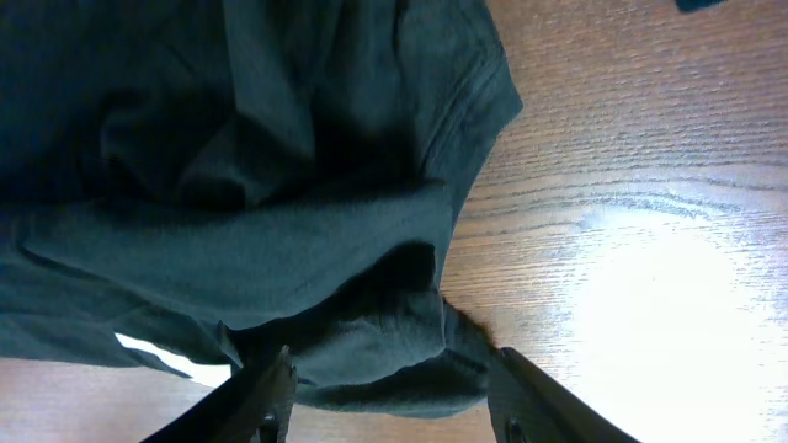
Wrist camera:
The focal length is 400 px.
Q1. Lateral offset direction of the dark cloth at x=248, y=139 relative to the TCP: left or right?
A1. left

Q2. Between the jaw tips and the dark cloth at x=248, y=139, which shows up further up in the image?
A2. the dark cloth at x=248, y=139

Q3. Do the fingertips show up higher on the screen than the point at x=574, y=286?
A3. no

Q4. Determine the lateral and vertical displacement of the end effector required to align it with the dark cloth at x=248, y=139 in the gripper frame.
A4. 5.5 centimeters left / 3.5 centimeters up

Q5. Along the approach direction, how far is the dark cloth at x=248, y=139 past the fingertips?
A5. 8.1 centimeters

